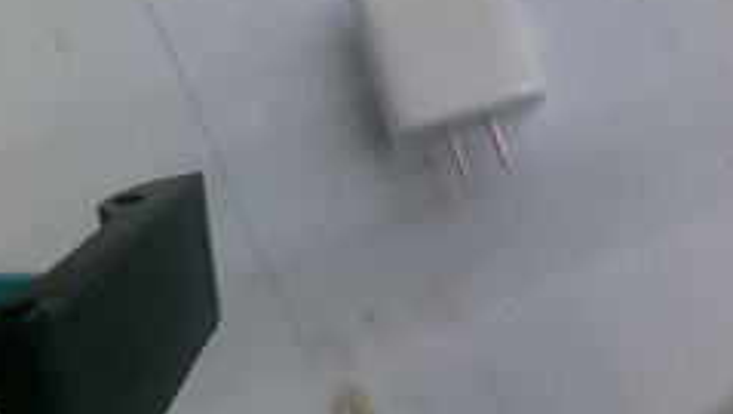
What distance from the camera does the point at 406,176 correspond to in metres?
0.210

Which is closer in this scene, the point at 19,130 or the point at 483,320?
the point at 483,320

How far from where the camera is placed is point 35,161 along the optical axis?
222 millimetres

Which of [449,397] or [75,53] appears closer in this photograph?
[449,397]

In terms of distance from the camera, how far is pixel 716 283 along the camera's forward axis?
0.642 ft

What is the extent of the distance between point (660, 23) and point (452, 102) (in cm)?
8.2

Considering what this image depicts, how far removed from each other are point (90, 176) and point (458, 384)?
0.132 m

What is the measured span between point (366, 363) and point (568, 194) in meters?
0.081

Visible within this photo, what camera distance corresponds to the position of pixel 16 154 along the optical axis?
0.732 feet

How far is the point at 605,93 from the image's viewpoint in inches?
8.13

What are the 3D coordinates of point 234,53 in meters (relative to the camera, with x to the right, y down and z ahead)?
(-0.042, -0.050, 0.220)

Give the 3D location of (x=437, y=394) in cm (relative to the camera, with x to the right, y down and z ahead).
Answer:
(2.2, 5.6, 20.0)

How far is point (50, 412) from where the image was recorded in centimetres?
6.9

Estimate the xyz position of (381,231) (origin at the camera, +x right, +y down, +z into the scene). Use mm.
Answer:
(5, 8, 208)

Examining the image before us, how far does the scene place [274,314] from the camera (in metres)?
0.208

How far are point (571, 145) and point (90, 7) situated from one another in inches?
6.42

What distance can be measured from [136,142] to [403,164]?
85 millimetres

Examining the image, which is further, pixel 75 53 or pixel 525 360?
pixel 75 53

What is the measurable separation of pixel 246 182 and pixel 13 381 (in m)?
0.148

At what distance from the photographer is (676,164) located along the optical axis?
20.2 centimetres

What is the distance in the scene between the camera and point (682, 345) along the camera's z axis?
194mm
